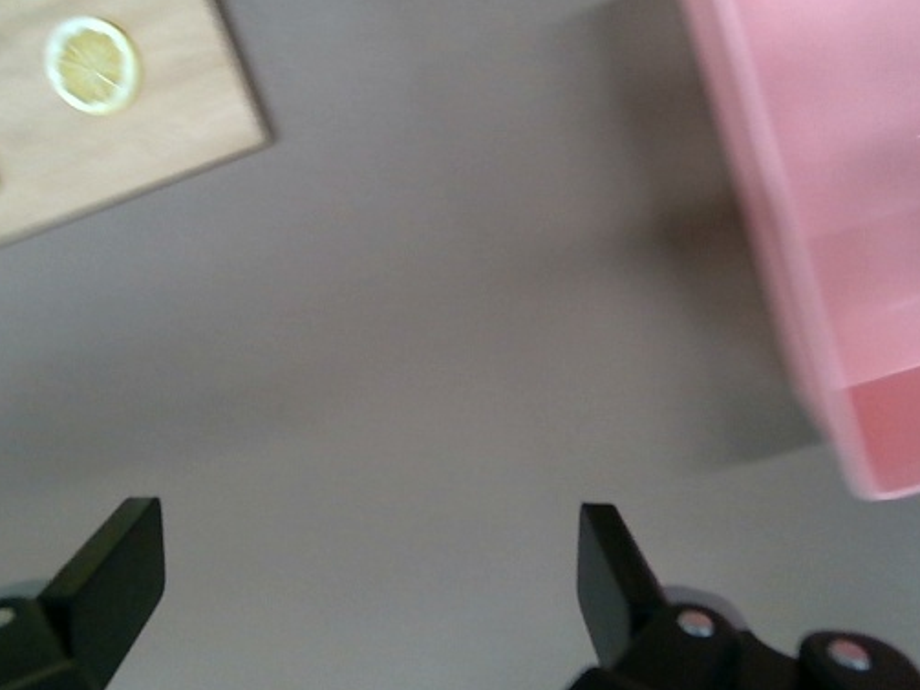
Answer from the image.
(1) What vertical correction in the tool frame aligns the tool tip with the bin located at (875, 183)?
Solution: 7.4 centimetres up
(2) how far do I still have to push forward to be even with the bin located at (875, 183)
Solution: 28.2 centimetres
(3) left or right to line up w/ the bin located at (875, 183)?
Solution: right
